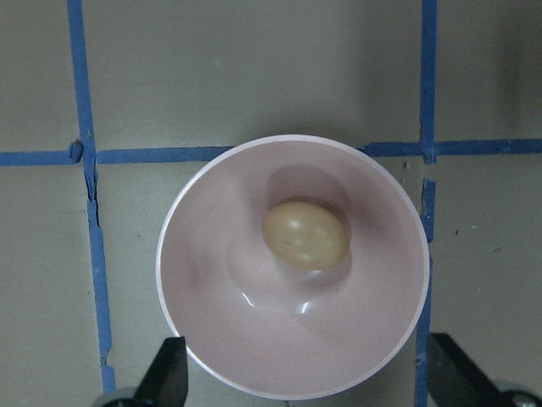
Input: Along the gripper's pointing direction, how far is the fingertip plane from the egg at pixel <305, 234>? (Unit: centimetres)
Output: 8.1 centimetres
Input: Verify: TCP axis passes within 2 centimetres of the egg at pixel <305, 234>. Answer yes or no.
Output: no
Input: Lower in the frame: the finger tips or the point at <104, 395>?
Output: the point at <104, 395>
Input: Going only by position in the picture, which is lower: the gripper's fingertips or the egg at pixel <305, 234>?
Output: the gripper's fingertips
